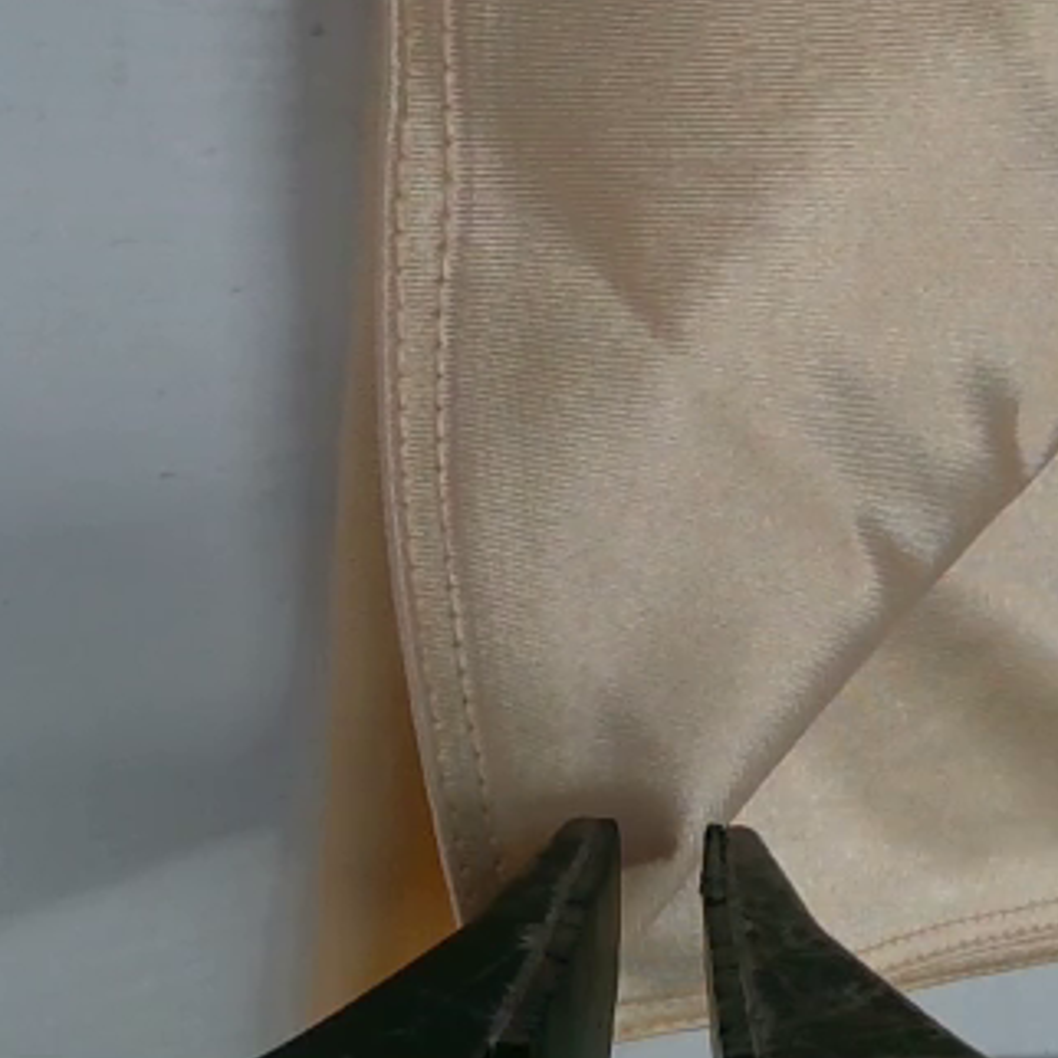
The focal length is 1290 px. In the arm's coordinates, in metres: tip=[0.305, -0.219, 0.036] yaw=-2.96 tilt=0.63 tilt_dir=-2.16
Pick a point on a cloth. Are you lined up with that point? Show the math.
Cloth: at (1016, 389)
Spot straight below the gripper: (595, 774)
Gap right in the image ≈ 0.061 m
Gap up in the image ≈ 0.043 m
Image right, in the arm's axes = (cos(yaw), sin(yaw)) = (cos(-2.96), sin(-2.96)) = (-0.984, -0.181)
Image up, in the arm's axes = (-sin(yaw), cos(yaw)) = (0.181, -0.984)
Move = gap right × image right + gap up × image up = 0.061 × (-0.984, -0.181) + 0.043 × (0.181, -0.984) = (-0.052, -0.053) m
Target = tip + move = (0.305, -0.219) + (-0.052, -0.053) = (0.253, -0.272) m
Distance to move = √((-0.052)² + (-0.053)²) = 0.074 m
Lined up (within 0.02 m)? 0.074 ≥ 0.02, so no
